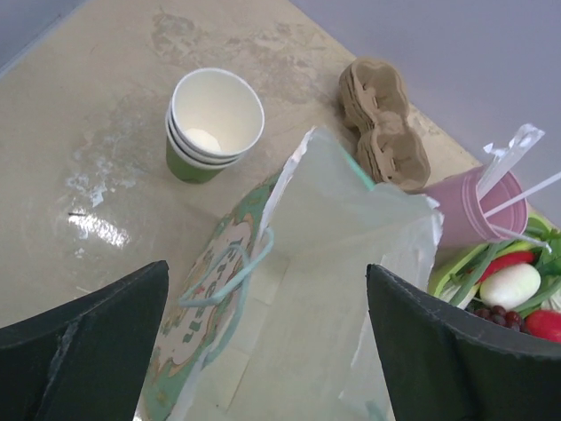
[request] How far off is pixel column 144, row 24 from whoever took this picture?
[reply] 46.8 centimeters
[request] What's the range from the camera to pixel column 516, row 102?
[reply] 56.6 centimeters
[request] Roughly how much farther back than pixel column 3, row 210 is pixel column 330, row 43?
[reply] 24.5 centimeters
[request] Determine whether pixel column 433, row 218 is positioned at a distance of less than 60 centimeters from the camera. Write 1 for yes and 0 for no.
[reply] 1
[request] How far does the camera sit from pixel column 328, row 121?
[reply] 56.0 centimeters
